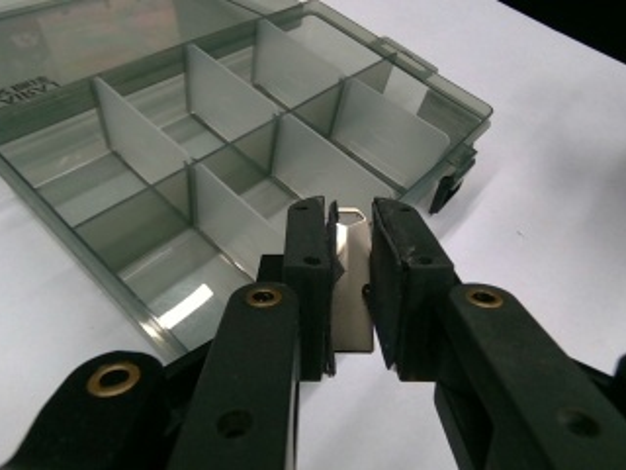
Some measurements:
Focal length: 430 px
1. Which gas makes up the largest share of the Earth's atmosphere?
Nitrogen makes up the largest share of the Earth's atmosphere.
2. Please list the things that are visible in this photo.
A clear plastic compartment box, a black gripper and a small flat metallic piece are visible on a white surface.
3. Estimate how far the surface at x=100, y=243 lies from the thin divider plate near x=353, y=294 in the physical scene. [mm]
106
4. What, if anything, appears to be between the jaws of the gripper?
A small, flat, silvery piece
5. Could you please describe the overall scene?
A transparent plastic organiser with several compartments rests on a white surface. In the foreground, the black jaws of a gripper extend towards it, with a small, flat, shiny piece between them. A dark area is visible in the upper right corner.
